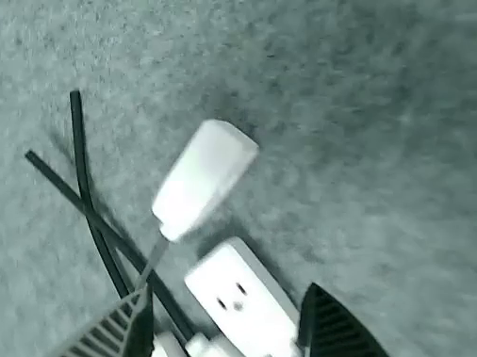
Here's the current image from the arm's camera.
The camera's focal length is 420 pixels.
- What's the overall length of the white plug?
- 6.3 cm.
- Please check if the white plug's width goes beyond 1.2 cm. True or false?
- True.
